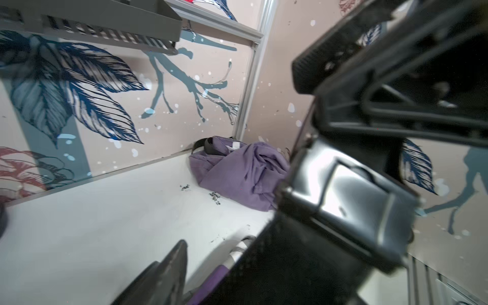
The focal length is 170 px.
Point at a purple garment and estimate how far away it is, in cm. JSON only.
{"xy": [237, 172], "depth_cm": 50.1}
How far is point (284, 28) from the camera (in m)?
0.602
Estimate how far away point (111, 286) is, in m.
0.290
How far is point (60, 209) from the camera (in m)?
0.371
